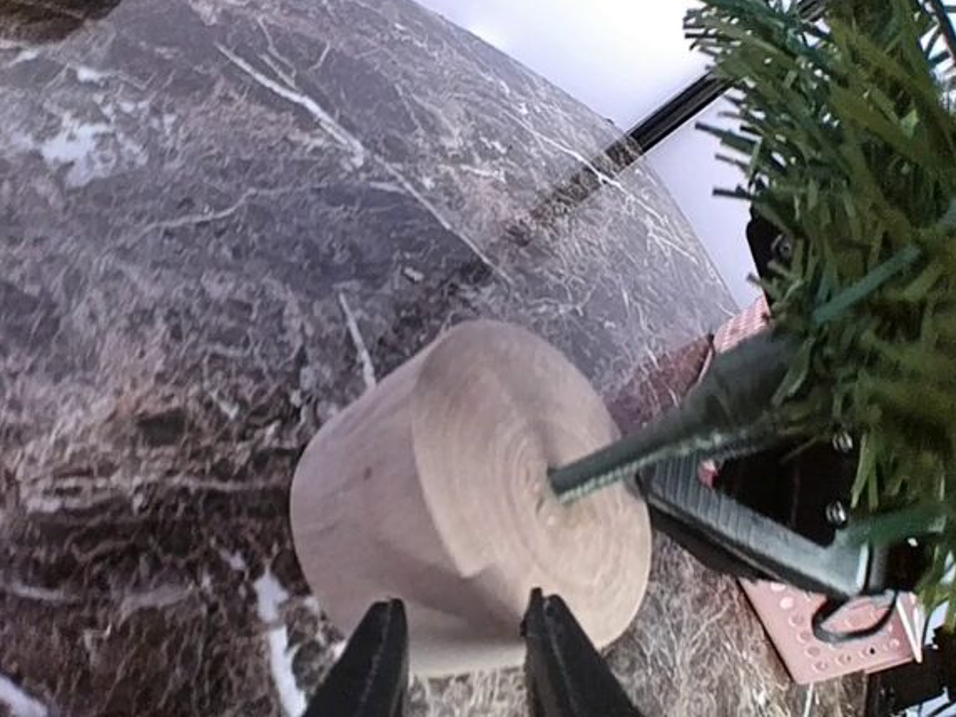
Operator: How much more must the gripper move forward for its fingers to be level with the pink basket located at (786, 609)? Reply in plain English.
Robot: To be level with the pink basket located at (786, 609), the gripper must still advance 4.3 inches.
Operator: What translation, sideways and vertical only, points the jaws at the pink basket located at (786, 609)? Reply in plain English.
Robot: Aligning the claw with the pink basket located at (786, 609) in the gripper frame takes 7.3 inches right and 6.7 inches down.
